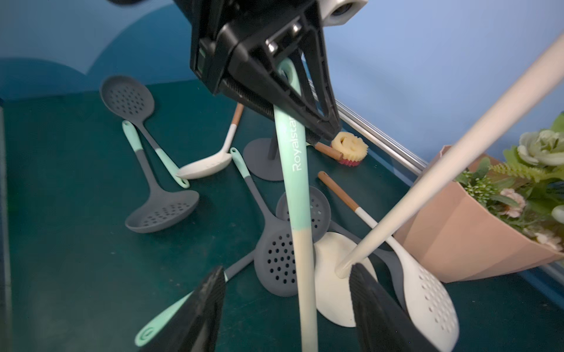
Is it the spot at 478,53 or the spot at 449,246 that's closer to the camera? Answer in a sentence. The spot at 449,246 is closer to the camera.
please estimate depth for the spot at 476,98
Tell me briefly. Looks like 42.4 centimeters.
So how far away from us is the spot at 204,62 in this picture? Answer in a sentence. The depth is 14.8 centimeters.
Looking at this photo, is the spot at 288,67 farther from the camera than the spot at 454,240? no
Estimate the camera's range to the spot at 409,147. Tell me briefly. 54.7 centimeters, roughly.
